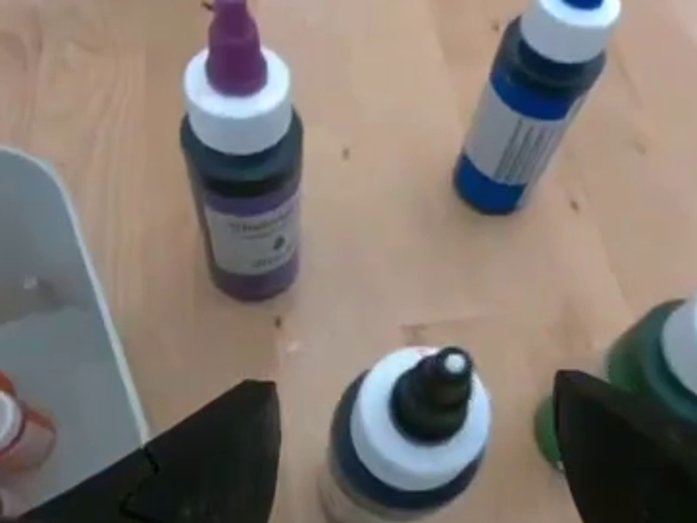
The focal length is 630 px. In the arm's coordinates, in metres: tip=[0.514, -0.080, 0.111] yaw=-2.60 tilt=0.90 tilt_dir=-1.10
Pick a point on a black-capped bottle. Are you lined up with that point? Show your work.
Black-capped bottle: at (407, 443)
Going straight down, the gripper lands at: (417, 399)
Offset right in the picture ≈ 0.000 m
Offset up in the picture ≈ -0.004 m
Picture right, in the arm's axes = (cos(yaw), sin(yaw)) = (cos(-2.60), sin(-2.60)) = (-0.857, -0.516)
Picture up, in the arm's axes = (-sin(yaw), cos(yaw)) = (0.516, -0.857)
Move = offset right * picture right + offset up * picture up = 0.000 * (-0.857, -0.516) + (-0.004) * (0.516, -0.857) = (-0.002, 0.003) m
Goal = tip + move = (0.514, -0.080) + (-0.002, 0.003) = (0.512, -0.077) m
Distance to move = sqrt((-0.002)^2 + 0.003^2) = 0.004 m
Lined up (within 0.02 m)? 0.004 < 0.02, so yes
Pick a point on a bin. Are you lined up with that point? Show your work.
Bin: at (10, 247)
Going straight down, the gripper lands at: (417, 399)
Offset right in the picture ≈ -0.111 m
Offset up in the picture ≈ 0.066 m
Picture right, in the arm's axes = (cos(yaw), sin(yaw)) = (cos(-2.60), sin(-2.60)) = (-0.857, -0.516)
Picture up, in the arm's axes = (-sin(yaw), cos(yaw)) = (0.516, -0.857)
Move = offset right * picture right + offset up * picture up = -0.111 * (-0.857, -0.516) + 0.066 * (0.516, -0.857) = (0.129, 0.001) m
Goal = tip + move = (0.514, -0.080) + (0.129, 0.001) = (0.643, -0.079) m
Distance to move = sqrt(0.129^2 + 0.001^2) = 0.129 m
Lined up (within 0.02 m)? 0.129 >= 0.02, so no
